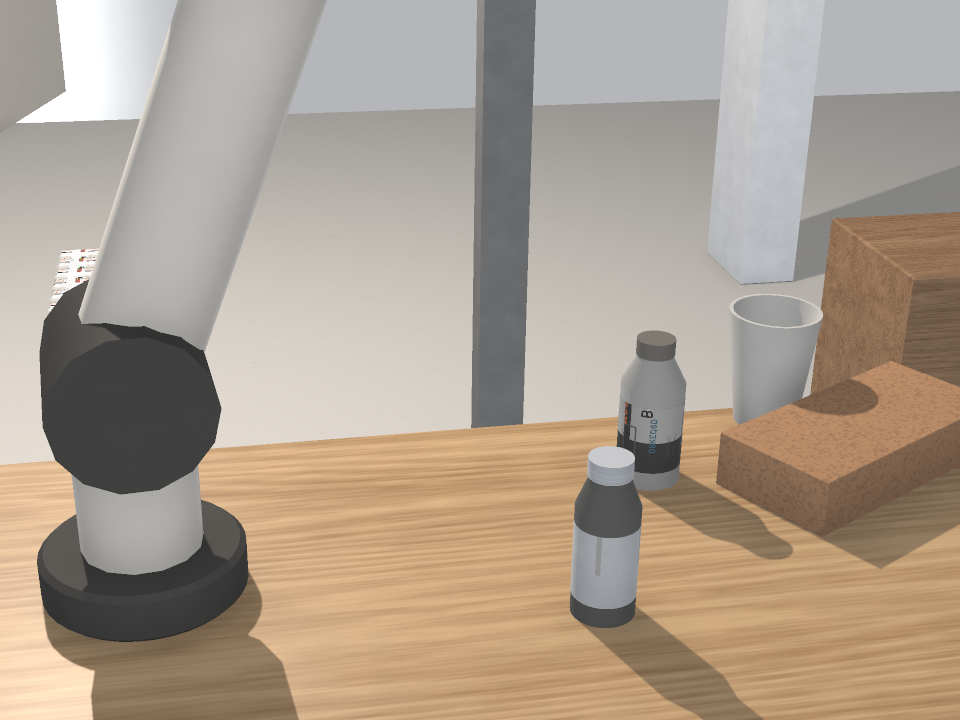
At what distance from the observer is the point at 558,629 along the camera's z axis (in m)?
0.916

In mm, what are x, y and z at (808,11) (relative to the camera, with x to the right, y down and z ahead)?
(808, -857, 3424)

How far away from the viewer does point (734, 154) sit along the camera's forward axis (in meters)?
3.670

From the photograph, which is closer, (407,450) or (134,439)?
(134,439)

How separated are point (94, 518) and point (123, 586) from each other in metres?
0.047

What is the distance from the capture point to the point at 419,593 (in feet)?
3.125

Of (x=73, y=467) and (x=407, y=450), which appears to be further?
(x=407, y=450)

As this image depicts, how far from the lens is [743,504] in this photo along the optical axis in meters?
1.071

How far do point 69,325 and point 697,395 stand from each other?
2.324 m

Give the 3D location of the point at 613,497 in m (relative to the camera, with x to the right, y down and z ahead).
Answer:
(0.085, 0.087, 0.885)

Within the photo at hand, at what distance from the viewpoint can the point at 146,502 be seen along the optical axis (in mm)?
887

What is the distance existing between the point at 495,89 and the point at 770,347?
1.166m

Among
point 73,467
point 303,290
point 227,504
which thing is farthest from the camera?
point 303,290

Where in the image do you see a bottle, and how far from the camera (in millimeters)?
(606,541), 891 millimeters

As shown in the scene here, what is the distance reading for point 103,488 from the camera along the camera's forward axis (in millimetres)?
856

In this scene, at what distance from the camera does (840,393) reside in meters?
1.148

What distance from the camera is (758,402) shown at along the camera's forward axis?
46.09 inches

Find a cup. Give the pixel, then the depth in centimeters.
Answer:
(770, 351), 114.3 centimeters

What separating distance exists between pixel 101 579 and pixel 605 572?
1.069ft
